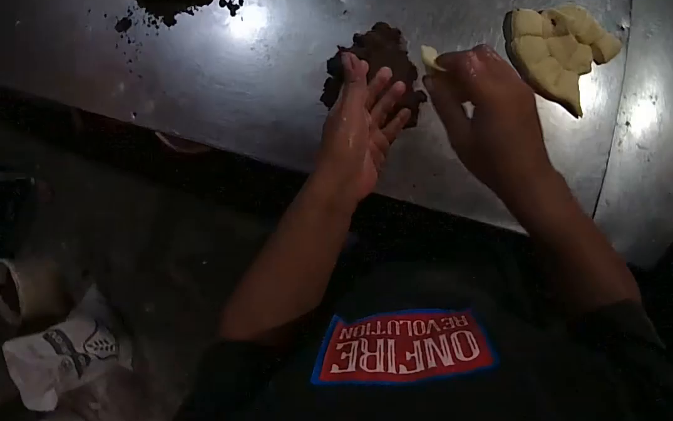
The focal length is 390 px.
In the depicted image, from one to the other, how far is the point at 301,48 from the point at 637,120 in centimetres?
59.4

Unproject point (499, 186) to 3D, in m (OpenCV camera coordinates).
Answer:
(0.131, -0.018, 0.291)

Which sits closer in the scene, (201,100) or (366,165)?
(366,165)

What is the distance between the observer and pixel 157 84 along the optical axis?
1.987ft

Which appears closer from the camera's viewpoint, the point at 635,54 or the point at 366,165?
the point at 366,165

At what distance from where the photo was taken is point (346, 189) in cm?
36.2

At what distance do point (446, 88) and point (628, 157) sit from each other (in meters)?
0.480

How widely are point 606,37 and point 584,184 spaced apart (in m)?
0.261

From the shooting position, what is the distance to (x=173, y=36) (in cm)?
58.7

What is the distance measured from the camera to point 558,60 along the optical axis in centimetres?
49.3

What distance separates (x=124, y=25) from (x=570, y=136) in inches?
32.98

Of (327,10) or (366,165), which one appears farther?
(327,10)

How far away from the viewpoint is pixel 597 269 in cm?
28.8

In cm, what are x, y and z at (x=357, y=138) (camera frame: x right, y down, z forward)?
(1.9, -6.7, 35.6)

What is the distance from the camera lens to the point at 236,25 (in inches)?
22.26

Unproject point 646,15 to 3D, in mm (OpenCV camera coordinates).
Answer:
(583, -362, 479)

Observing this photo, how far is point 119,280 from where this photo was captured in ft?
5.042

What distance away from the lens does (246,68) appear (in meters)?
0.568

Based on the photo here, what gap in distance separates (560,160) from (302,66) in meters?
0.439

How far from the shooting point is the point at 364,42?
0.503 m

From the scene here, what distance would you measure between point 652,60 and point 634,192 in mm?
255
